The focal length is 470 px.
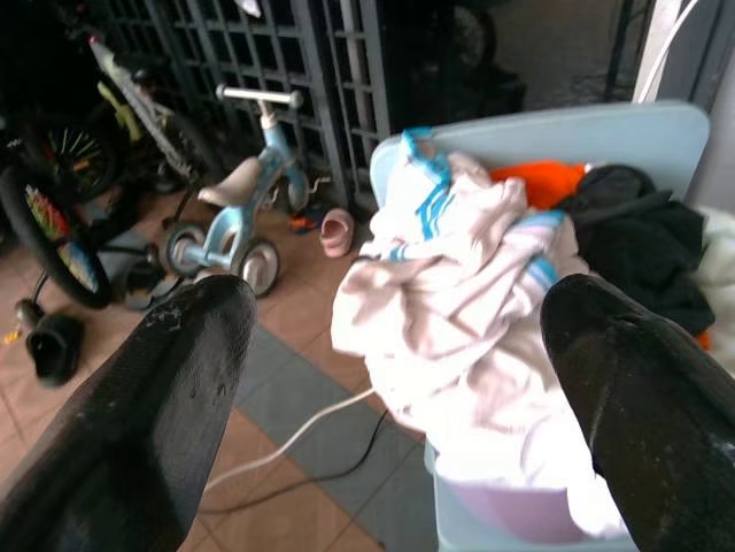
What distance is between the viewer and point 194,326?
0.239 feet

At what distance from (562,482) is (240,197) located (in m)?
1.14

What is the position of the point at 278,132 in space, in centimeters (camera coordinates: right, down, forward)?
(-27.3, -41.7, 135.7)

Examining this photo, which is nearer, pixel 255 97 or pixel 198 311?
pixel 198 311

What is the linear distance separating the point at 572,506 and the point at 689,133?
44.1 centimetres

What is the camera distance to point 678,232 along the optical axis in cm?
39.5

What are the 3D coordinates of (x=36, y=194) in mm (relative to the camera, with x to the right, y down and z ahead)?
(-897, -218, 1237)

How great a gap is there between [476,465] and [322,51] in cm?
118.1

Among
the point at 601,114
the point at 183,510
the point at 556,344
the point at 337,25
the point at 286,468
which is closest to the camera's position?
the point at 183,510

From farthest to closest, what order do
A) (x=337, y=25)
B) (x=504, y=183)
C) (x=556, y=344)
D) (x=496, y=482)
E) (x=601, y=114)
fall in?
(x=337, y=25), (x=601, y=114), (x=504, y=183), (x=496, y=482), (x=556, y=344)

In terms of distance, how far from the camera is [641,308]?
0.08 m

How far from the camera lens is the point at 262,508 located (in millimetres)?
896

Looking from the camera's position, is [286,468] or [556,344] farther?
[286,468]

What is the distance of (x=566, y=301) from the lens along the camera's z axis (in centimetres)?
9.4

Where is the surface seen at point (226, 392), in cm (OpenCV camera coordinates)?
(-2.7, 2.1, 8.5)

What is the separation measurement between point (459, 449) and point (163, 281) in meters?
1.25

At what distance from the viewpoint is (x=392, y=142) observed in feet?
1.75

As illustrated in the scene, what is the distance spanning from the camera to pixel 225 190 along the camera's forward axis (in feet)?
4.05

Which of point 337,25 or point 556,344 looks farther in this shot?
point 337,25

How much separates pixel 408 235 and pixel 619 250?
17.4 centimetres

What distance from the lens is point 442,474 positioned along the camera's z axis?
1.082 feet

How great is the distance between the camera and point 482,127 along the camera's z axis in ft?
1.70

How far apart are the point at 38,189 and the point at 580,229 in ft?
4.53
